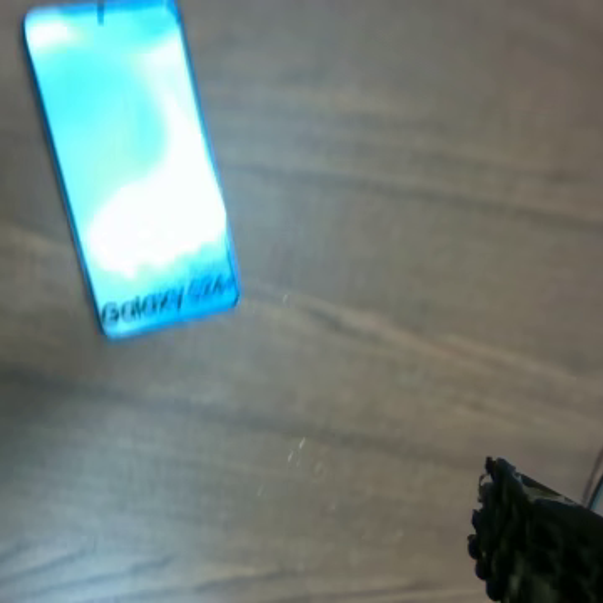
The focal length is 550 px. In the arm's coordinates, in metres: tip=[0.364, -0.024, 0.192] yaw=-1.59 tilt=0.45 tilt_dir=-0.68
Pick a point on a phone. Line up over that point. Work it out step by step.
Phone: at (106, 47)
Where the gripper would land: (119, 330)
Gap right in the picture ≈ -0.005 m
Gap up in the picture ≈ 0.136 m
Picture right, in the arm's axes = (cos(yaw), sin(yaw)) = (cos(-1.59), sin(-1.59)) = (-0.019, -1.000)
Picture up, in the arm's axes = (-sin(yaw), cos(yaw)) = (1.000, -0.019)
Move = gap right * picture right + gap up * picture up = -0.005 * (-0.019, -1.000) + 0.136 * (1.000, -0.019) = (0.136, 0.002) m
Target = tip + move = (0.364, -0.024) + (0.136, 0.002) = (0.500, -0.022) m
Length of the move = sqrt(0.136^2 + 0.002^2) = 0.136 m
Lined up before moving (within 0.02 m)? 0.136 >= 0.02, so no
